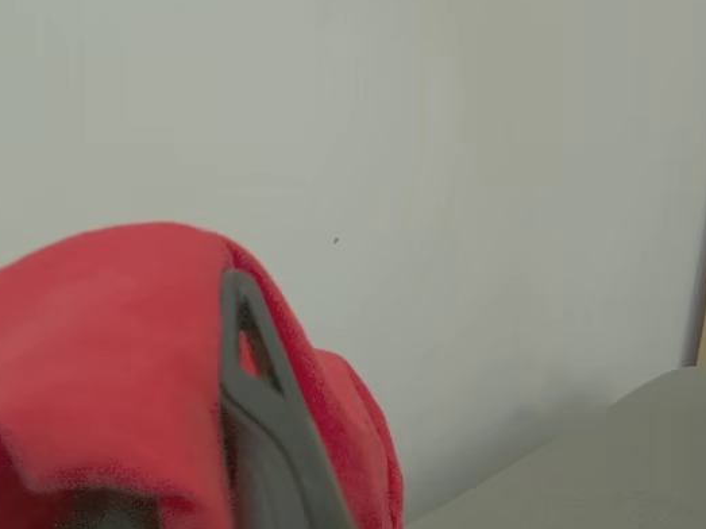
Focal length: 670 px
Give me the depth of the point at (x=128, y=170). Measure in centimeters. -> Around 38.0 centimeters.
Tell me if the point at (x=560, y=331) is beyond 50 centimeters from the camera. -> Yes.
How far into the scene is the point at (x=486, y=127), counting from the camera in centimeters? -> Around 58.1 centimeters.
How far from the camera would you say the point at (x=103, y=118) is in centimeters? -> Around 36.2 centimeters.
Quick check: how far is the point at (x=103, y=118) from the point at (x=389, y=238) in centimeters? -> Around 25.3 centimeters.
